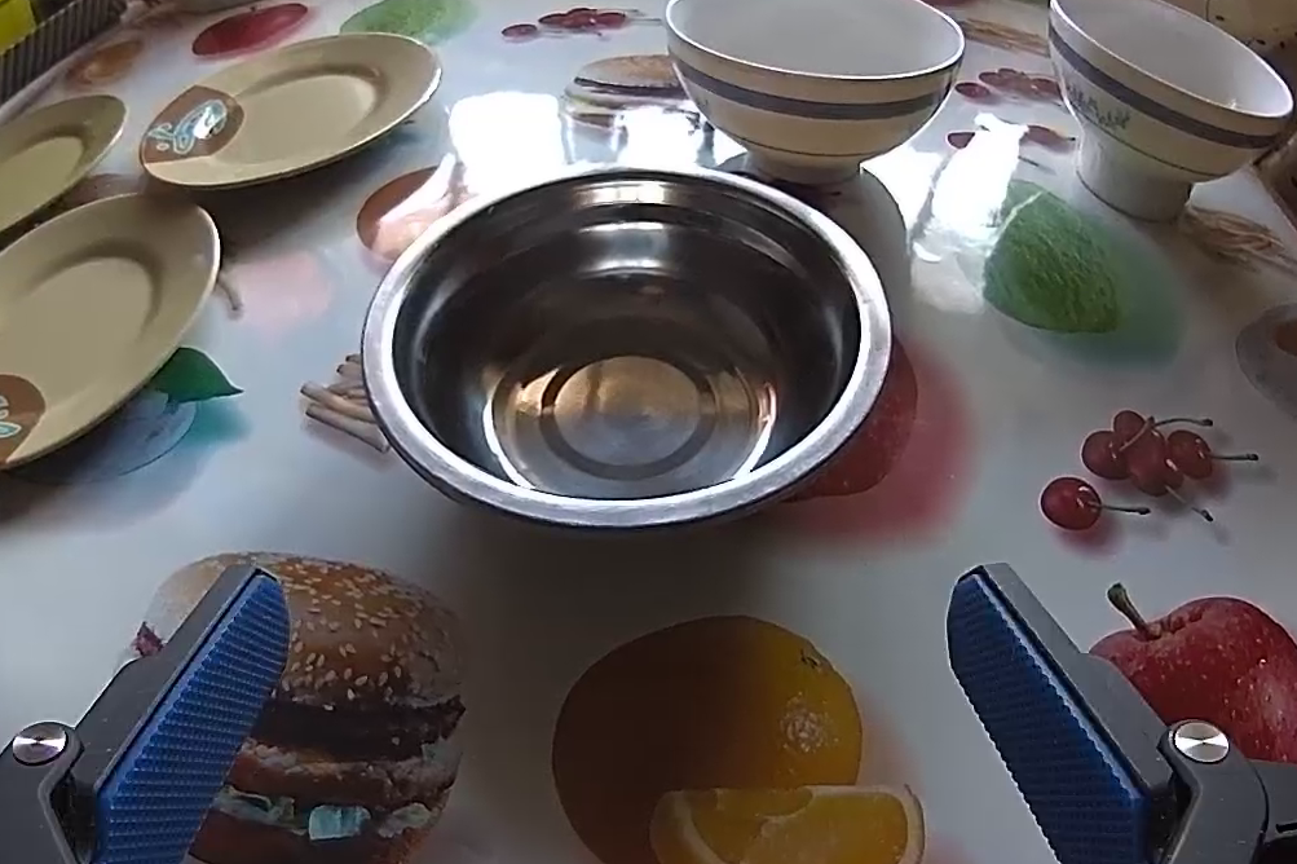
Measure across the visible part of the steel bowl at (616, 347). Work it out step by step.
Real size ≈ 12.5 cm
Opposite edges: (364, 339), (887, 357)
Size in the image = √((887 − 364)² + (357 − 339)²) = 523 px
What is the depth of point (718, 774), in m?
0.145
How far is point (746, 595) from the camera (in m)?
0.176
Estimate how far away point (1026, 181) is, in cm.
29.5
